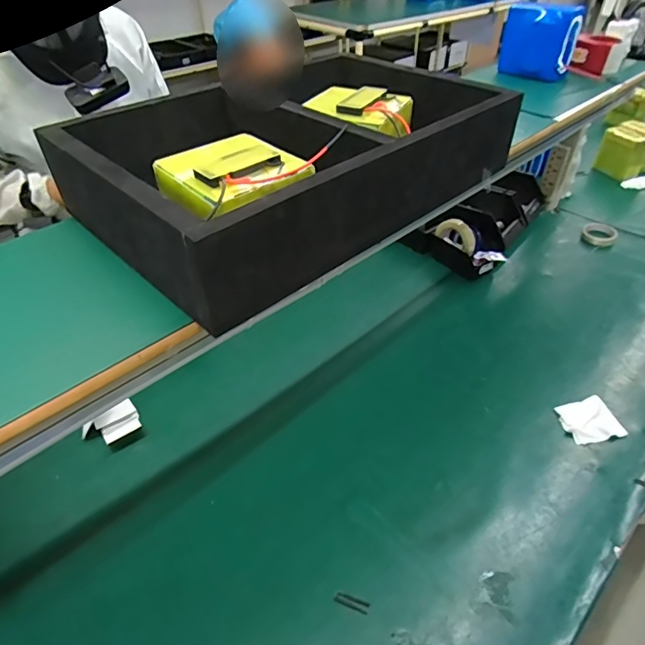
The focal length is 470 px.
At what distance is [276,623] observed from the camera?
68.3cm

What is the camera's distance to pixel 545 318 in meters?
1.233

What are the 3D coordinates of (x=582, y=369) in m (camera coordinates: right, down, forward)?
(0.590, 0.106, 1.065)

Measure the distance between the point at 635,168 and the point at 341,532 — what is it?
70.75 inches

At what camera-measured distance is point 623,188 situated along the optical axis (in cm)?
179.9

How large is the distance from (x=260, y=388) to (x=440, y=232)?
69.9 centimetres

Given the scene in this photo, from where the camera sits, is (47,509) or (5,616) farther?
(47,509)

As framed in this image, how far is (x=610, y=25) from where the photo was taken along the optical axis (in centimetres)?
125.9

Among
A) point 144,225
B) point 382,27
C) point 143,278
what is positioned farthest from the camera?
point 382,27

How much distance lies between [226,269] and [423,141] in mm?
305

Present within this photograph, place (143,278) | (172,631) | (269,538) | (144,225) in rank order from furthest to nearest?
(269,538) > (172,631) > (143,278) > (144,225)

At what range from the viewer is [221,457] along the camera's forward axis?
35.15 inches

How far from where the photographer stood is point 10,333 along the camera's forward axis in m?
0.484

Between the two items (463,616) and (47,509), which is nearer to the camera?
(463,616)

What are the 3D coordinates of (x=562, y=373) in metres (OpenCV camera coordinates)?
(0.544, 0.115, 1.061)

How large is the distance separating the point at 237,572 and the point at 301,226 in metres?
0.553

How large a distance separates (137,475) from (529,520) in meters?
0.708

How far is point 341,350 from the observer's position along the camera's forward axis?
112.8 centimetres

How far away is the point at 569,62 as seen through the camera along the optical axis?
116.4 cm

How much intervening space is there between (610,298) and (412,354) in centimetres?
60.2

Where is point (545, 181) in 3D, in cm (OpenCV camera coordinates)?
(74.3, -47.0, 155.7)

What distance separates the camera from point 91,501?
2.779 ft

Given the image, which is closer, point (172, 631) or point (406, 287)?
point (172, 631)
